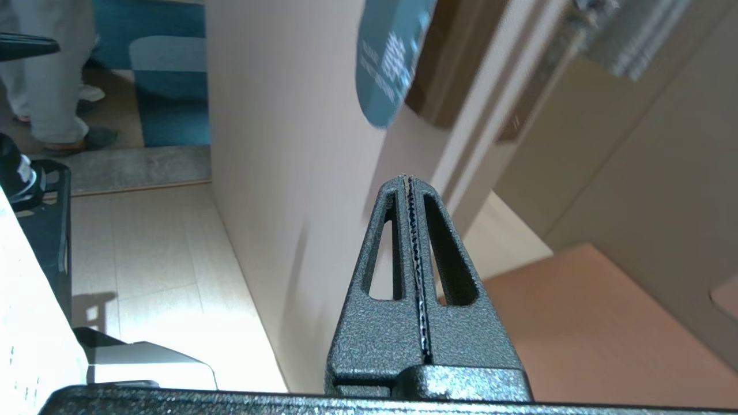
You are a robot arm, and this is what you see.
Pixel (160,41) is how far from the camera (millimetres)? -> 2068 mm
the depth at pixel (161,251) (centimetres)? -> 110.2 cm
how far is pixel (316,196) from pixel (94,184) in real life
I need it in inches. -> 42.0 in
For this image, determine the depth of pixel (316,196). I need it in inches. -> 22.0 in
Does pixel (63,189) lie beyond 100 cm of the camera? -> no
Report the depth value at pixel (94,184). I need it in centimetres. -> 122.2 cm
